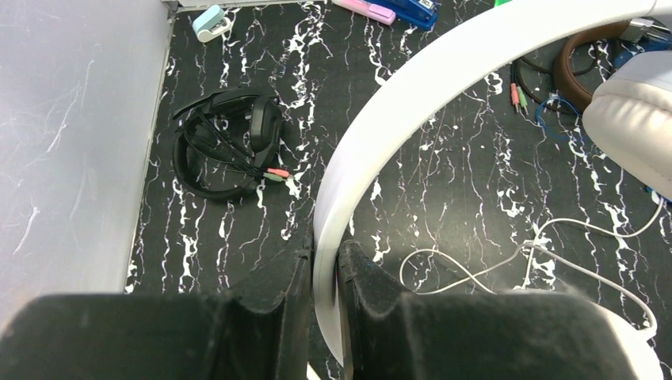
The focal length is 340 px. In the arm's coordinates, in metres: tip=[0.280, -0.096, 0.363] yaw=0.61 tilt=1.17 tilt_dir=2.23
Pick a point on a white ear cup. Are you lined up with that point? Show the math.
White ear cup: pixel (628, 111)
Spot straight below the gripper: (324, 234)
Offset right in the picture ≈ 0.105 m
Offset up in the picture ≈ 0.032 m
Picture right, in the arm's axes = (cos(yaw), sin(yaw)) = (cos(0.61), sin(0.61)) = (0.820, 0.573)
Picture up, in the arm's axes = (-sin(yaw), cos(yaw)) = (-0.573, 0.820)
Move = offset right × picture right + offset up × picture up = 0.105 × (0.820, 0.573) + 0.032 × (-0.573, 0.820) = (0.068, 0.086) m
Target = tip + move = (0.280, -0.096) + (0.068, 0.086) = (0.348, -0.010) m
Length of the move = √(0.068² + 0.086²) = 0.110 m
Lined up (within 0.02 m)? 0.110 ≥ 0.02, so no
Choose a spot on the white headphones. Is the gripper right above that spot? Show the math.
White headphones: pixel (395, 112)
Spot straight below the gripper: (324, 234)
Offset right in the picture ≈ 0.028 m
Offset up in the picture ≈ 0.022 m
Picture right, in the arm's axes = (cos(yaw), sin(yaw)) = (cos(0.61), sin(0.61)) = (0.820, 0.573)
Picture up, in the arm's axes = (-sin(yaw), cos(yaw)) = (-0.573, 0.820)
Move = offset right × picture right + offset up × picture up = 0.028 × (0.820, 0.573) + 0.022 × (-0.573, 0.820) = (0.010, 0.034) m
Target = tip + move = (0.280, -0.096) + (0.010, 0.034) = (0.290, -0.062) m
Length of the move = √(0.010² + 0.034²) = 0.035 m
Lined up (within 0.02 m)? 0.035 ≥ 0.02, so no
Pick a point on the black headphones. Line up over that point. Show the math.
Black headphones: pixel (241, 104)
Spot straight below the gripper: (324, 234)
Offset right in the picture ≈ -0.169 m
Offset up in the picture ≈ 0.251 m
Picture right, in the arm's axes = (cos(yaw), sin(yaw)) = (cos(0.61), sin(0.61)) = (0.820, 0.573)
Picture up, in the arm's axes = (-sin(yaw), cos(yaw)) = (-0.573, 0.820)
Move = offset right × picture right + offset up × picture up = -0.169 × (0.820, 0.573) + 0.251 × (-0.573, 0.820) = (-0.282, 0.109) m
Target = tip + move = (0.280, -0.096) + (-0.282, 0.109) = (-0.002, 0.013) m
Length of the move = √((-0.282)² + 0.109²) = 0.302 m
Lined up before the move (within 0.02 m)? 0.302 ≥ 0.02, so no
